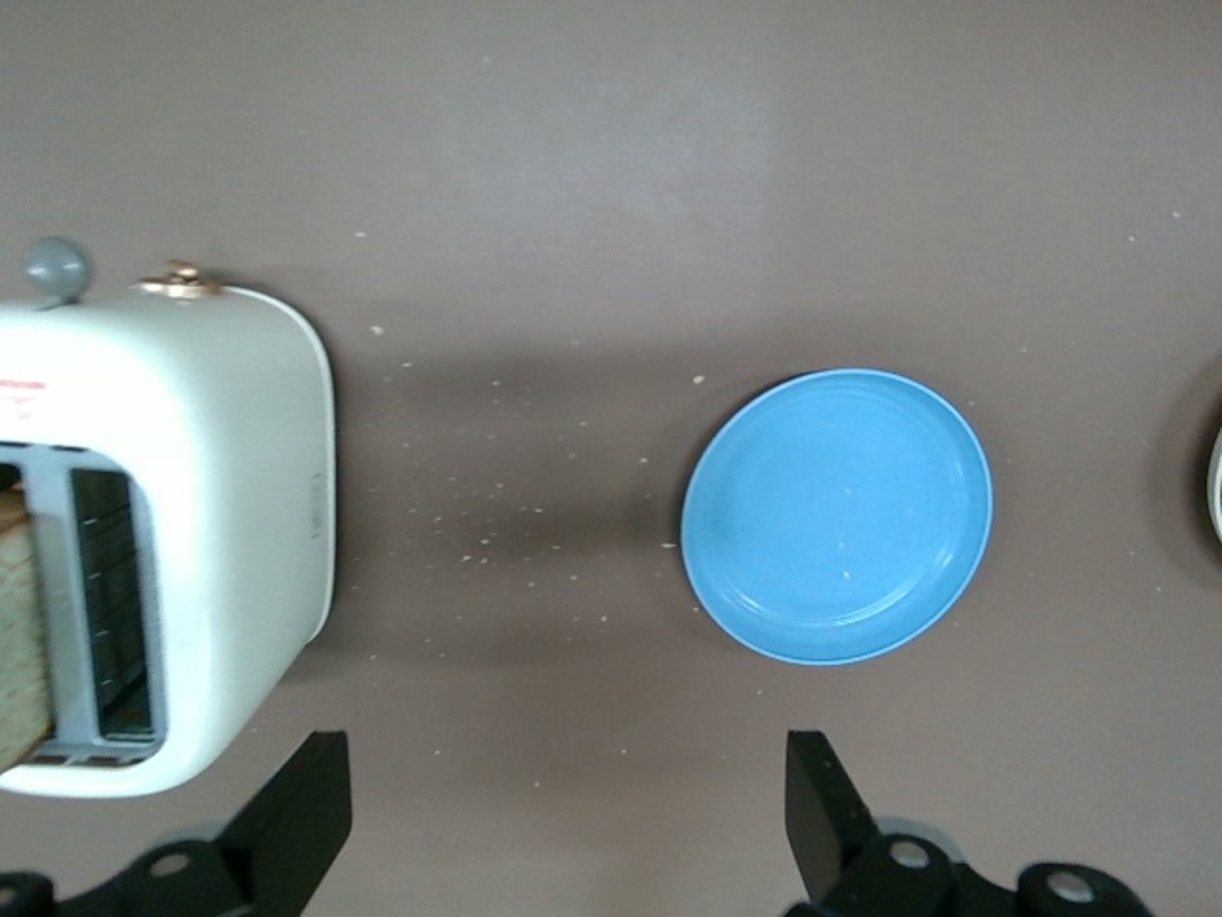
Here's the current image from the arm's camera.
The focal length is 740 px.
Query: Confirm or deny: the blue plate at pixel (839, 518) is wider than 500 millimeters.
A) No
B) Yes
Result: A)
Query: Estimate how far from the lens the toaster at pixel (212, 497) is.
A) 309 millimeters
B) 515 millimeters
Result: A)
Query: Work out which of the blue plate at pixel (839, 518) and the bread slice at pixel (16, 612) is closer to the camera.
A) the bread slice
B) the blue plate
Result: A)
